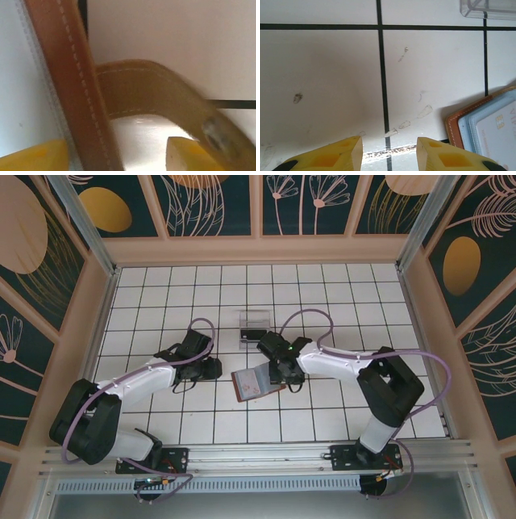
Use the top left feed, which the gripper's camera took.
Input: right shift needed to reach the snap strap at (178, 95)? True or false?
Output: True
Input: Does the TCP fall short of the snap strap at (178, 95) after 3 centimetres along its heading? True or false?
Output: False
